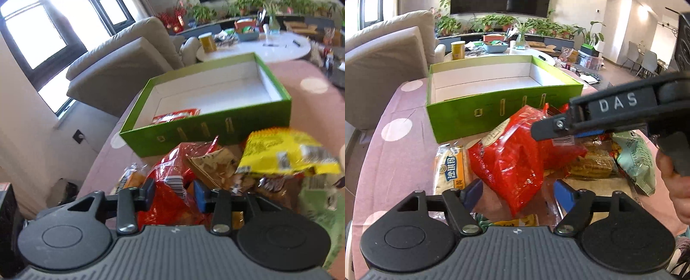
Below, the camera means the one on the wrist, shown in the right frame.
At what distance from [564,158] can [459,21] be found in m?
2.561

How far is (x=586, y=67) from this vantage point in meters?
2.374

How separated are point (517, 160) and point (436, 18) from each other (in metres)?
2.454

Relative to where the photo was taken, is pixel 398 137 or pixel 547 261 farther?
pixel 398 137

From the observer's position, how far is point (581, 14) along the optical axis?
7.042 feet

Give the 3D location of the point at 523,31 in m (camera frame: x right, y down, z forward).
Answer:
(0.051, -0.917, 1.076)

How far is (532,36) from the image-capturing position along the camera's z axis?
6.904 feet

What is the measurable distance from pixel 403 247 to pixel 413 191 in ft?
0.511

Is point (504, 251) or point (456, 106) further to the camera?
point (456, 106)

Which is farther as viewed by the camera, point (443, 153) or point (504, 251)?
point (443, 153)

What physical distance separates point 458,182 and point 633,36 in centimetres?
492.5

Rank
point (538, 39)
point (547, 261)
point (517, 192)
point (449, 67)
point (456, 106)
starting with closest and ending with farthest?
point (547, 261) → point (517, 192) → point (456, 106) → point (449, 67) → point (538, 39)

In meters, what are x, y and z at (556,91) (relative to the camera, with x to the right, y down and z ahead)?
(0.063, -0.086, 0.246)

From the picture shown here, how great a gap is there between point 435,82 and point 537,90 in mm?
249

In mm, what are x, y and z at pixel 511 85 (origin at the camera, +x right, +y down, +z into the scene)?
(-15, -148, 382)

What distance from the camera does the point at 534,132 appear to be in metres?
0.119

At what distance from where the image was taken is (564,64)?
3.410 feet

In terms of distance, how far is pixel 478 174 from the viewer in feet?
0.546

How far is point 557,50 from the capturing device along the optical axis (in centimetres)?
234.2

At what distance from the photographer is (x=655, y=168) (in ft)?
0.748

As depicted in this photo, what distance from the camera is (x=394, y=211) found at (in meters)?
0.060

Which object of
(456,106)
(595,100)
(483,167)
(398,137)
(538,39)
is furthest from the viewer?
(538,39)

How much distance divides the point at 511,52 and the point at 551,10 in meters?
2.040
